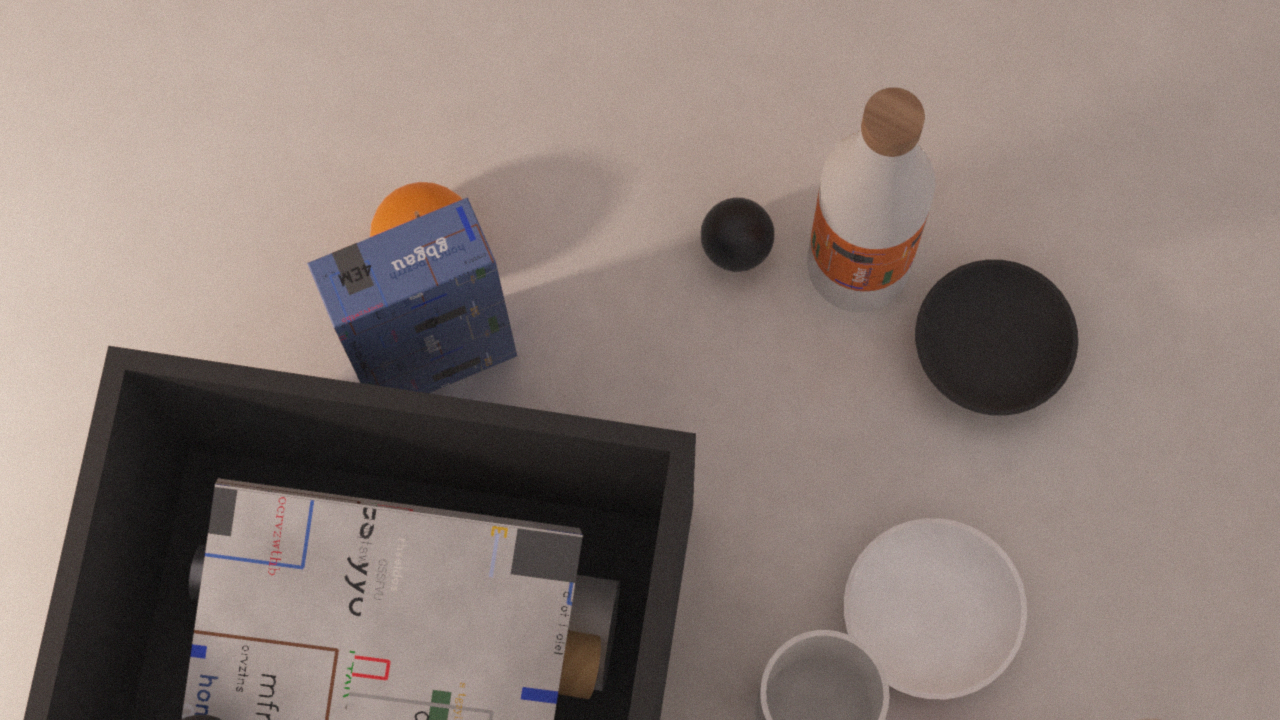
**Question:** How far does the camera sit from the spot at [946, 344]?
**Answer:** approx. 1.37 m

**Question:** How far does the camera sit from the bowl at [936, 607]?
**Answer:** approx. 1.33 m

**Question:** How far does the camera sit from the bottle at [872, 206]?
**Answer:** approx. 1.23 m

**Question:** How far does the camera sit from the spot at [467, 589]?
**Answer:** approx. 1.20 m

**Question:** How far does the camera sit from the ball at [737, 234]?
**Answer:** approx. 1.35 m

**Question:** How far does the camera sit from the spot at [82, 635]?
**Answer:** approx. 1.19 m

